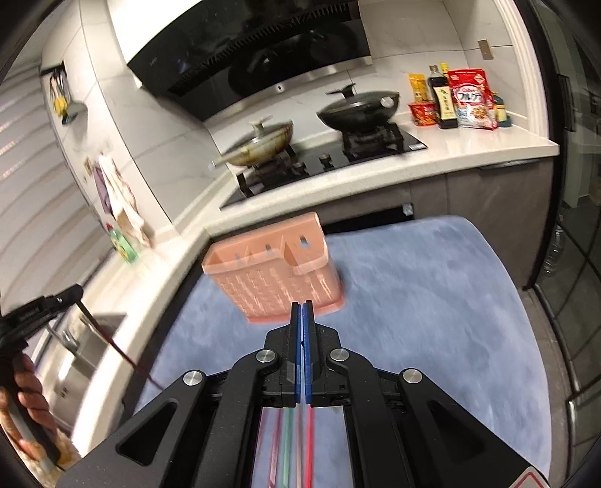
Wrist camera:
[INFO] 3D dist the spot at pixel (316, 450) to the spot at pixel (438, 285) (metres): 0.295
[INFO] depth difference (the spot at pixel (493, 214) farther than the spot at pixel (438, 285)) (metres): 0.260
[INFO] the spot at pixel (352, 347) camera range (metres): 0.306
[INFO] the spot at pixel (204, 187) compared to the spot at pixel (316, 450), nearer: spot at pixel (316, 450)
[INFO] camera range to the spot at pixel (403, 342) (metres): 0.280
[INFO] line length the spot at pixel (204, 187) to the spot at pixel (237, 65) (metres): 0.593
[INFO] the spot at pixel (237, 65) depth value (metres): 0.721
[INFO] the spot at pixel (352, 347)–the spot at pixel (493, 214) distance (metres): 0.689
